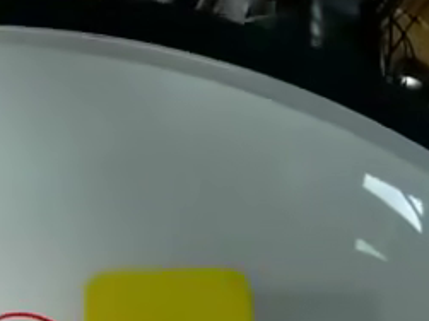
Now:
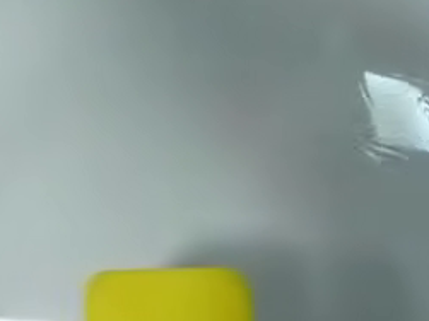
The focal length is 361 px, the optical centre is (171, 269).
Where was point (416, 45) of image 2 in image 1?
out of view
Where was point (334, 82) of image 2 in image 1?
out of view
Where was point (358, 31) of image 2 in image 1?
out of view
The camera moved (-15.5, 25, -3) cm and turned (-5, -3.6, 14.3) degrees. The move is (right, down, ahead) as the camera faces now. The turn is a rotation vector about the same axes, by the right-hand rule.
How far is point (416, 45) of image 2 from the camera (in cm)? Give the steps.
Same point in image 1: out of view, so can't triangulate
Depth by eye ≈ 17.2 cm
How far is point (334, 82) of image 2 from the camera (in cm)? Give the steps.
Same point in image 1: out of view, so can't triangulate
Depth by eye ≈ 17.2 cm
